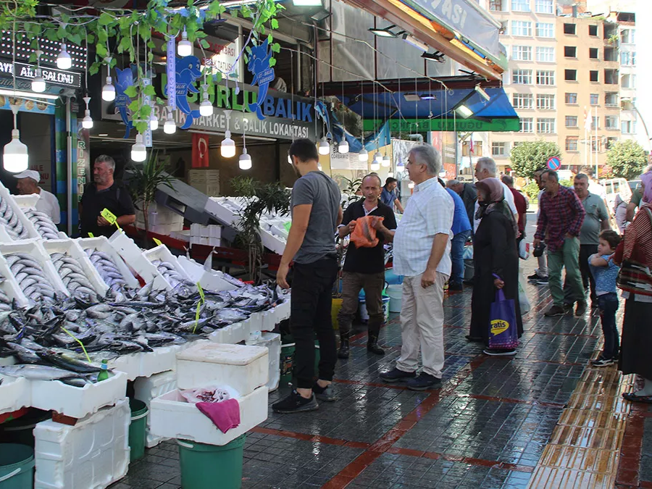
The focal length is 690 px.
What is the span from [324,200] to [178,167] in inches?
417

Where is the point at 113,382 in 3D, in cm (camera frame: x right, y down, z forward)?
(-124, 81, 399)

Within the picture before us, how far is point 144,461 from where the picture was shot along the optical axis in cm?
459

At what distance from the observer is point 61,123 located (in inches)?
377

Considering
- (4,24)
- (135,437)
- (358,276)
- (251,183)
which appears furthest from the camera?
(251,183)

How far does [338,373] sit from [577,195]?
507 cm

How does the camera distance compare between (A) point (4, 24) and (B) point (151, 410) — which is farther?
(A) point (4, 24)

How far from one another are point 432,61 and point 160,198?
35.2 feet

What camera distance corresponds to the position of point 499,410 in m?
5.68

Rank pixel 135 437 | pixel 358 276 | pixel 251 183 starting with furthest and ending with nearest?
pixel 251 183 → pixel 358 276 → pixel 135 437

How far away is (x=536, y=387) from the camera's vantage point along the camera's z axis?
6.33 metres

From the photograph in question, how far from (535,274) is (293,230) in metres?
9.72

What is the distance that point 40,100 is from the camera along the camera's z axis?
8.94 metres

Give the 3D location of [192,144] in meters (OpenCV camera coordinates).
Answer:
(-2.62, -1.96, 13.39)

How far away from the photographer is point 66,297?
5512mm

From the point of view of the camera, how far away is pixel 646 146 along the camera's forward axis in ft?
243

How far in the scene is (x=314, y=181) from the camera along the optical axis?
547cm

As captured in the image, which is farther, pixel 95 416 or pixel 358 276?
pixel 358 276

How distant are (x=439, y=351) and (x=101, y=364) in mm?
3186

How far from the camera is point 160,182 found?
964 cm

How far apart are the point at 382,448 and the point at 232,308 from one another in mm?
1859

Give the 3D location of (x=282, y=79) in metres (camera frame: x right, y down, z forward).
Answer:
(-0.98, -3.70, 15.34)

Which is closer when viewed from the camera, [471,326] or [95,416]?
[95,416]
